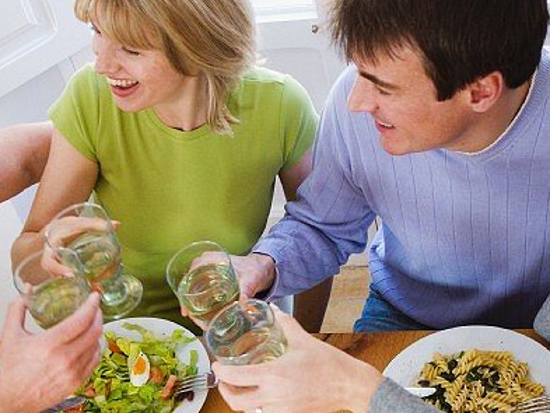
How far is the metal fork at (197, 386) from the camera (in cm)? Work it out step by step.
Edge pixels: (172, 390), (218, 380)
True size: about 7.8 cm
Apparent size = sqrt((218 - 172)^2 + (390 - 380)^2) = 47 px
Focal length: about 930 px
Depth = focal length * true size / apparent size = 930 * 7.8 / 47 = 154.3 cm
